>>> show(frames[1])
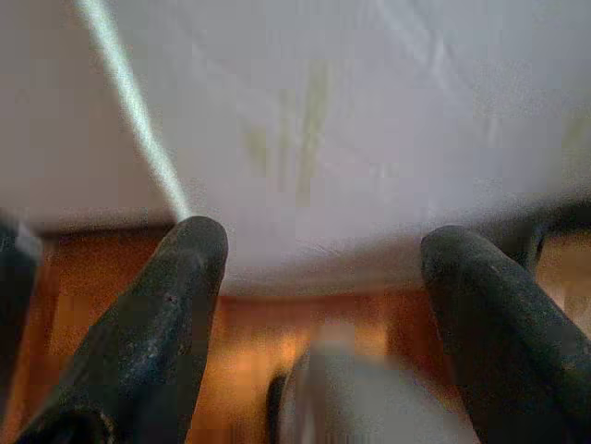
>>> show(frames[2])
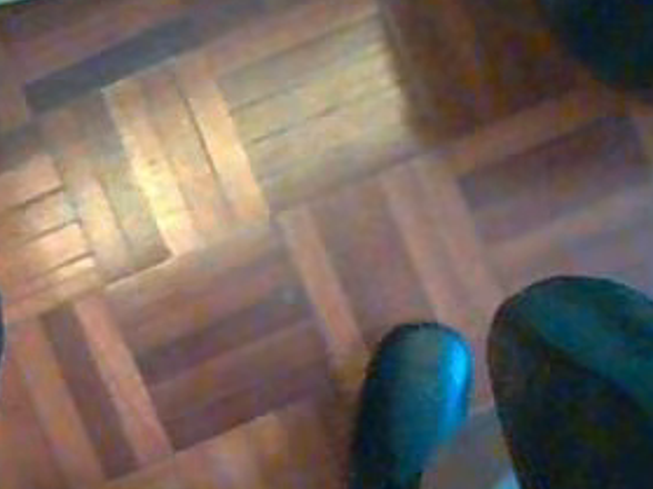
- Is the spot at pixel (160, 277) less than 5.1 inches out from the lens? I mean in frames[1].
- yes
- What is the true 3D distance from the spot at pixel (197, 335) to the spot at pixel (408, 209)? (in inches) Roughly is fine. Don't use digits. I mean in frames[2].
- six inches
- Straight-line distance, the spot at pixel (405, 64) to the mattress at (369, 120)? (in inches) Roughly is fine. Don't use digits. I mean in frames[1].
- two inches
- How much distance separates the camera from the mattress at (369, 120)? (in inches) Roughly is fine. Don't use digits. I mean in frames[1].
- ten inches
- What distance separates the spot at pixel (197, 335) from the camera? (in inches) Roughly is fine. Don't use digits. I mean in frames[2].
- twenty-five inches
